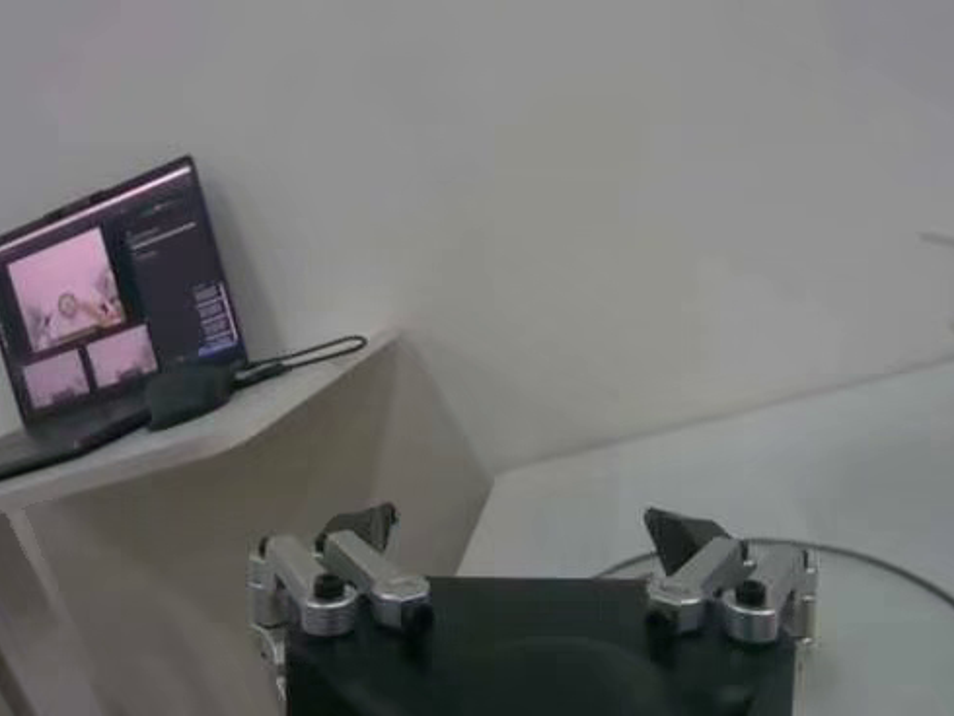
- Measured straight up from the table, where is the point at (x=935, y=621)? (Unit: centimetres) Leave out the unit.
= 0.0
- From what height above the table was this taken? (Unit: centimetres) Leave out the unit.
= 28.9
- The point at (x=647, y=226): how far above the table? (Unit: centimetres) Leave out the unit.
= 21.7
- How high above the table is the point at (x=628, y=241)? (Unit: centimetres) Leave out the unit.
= 20.9
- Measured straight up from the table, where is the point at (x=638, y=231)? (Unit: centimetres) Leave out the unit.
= 21.6
